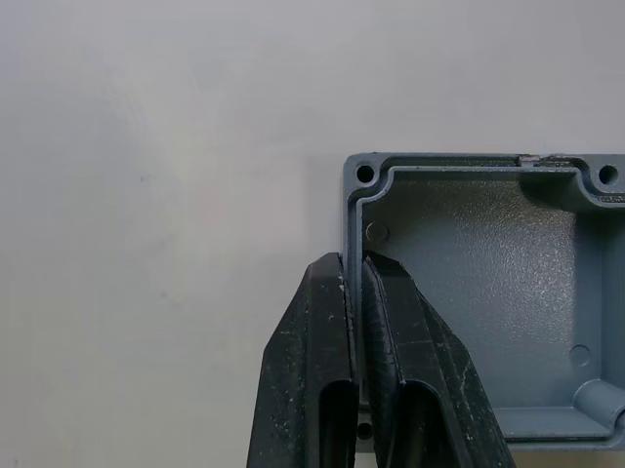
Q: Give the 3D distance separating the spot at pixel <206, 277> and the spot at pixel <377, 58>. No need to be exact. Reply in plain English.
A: The direct distance between the spot at pixel <206, 277> and the spot at pixel <377, 58> works out to 8 cm.
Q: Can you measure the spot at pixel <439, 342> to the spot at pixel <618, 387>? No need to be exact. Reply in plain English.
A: A straight line from the spot at pixel <439, 342> to the spot at pixel <618, 387> would be 6 cm long.
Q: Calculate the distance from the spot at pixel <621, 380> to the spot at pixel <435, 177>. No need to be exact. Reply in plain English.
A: The spot at pixel <621, 380> and the spot at pixel <435, 177> sit about 7 cm from each other.
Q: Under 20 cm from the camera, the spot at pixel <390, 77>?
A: yes
